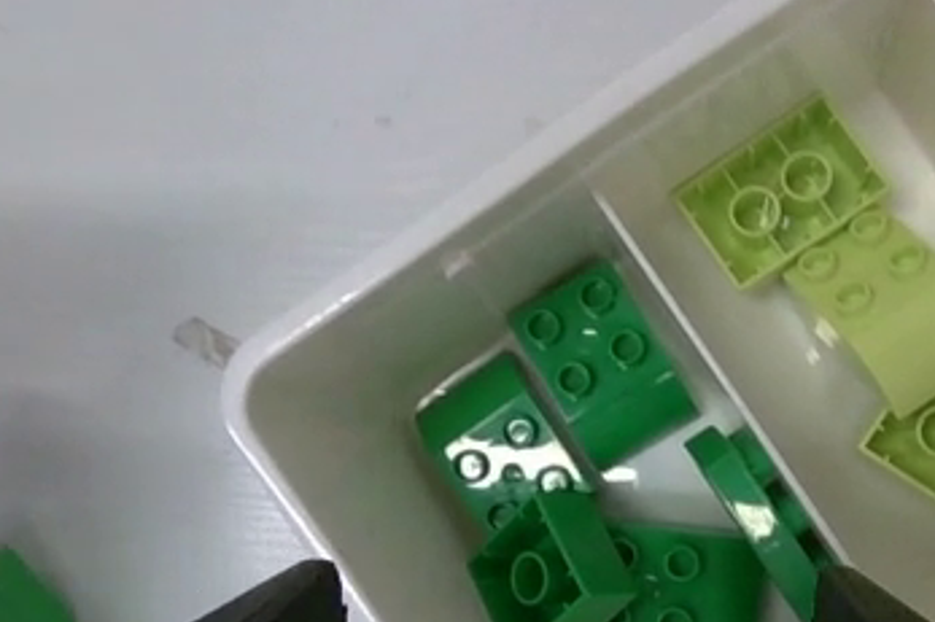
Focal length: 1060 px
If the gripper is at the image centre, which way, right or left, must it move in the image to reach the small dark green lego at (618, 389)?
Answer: right
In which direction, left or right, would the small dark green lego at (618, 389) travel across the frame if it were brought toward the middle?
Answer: left
